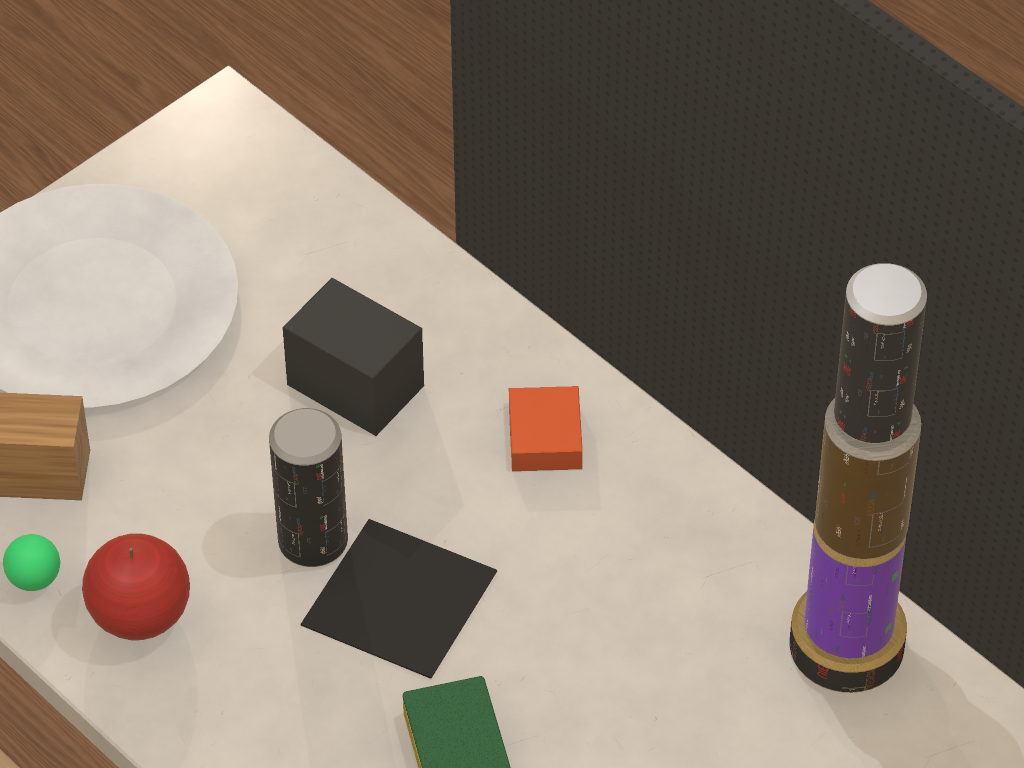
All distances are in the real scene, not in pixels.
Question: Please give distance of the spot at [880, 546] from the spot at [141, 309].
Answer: 68 centimetres

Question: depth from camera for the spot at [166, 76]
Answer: 415 centimetres

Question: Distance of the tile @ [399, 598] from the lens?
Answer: 278 centimetres

